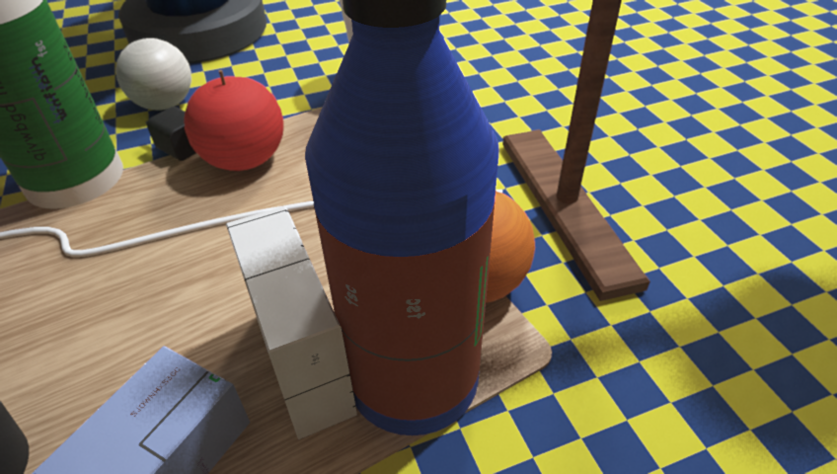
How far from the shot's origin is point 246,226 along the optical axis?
0.925ft

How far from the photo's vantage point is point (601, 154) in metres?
0.44

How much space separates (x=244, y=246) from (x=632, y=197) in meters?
0.27

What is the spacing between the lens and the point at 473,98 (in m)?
0.19

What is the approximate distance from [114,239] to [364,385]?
22.1 cm

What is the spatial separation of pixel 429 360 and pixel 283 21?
0.49 meters

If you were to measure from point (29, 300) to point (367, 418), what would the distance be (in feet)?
0.72

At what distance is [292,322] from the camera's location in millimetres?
240

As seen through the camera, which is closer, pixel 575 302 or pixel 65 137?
pixel 575 302

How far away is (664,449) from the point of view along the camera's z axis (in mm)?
277

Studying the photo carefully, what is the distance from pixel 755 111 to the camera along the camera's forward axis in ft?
1.57

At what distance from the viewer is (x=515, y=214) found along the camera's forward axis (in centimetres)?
31.0

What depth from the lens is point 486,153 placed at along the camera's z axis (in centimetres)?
19.2

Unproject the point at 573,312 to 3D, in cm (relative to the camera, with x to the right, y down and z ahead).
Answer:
(8.9, 4.3, 33.6)

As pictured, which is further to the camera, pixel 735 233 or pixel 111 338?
pixel 735 233

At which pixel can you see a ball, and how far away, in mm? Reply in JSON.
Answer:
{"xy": [153, 74], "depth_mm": 461}

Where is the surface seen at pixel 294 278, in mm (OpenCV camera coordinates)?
(-54, 18, 257)

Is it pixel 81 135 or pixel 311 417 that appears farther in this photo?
pixel 81 135
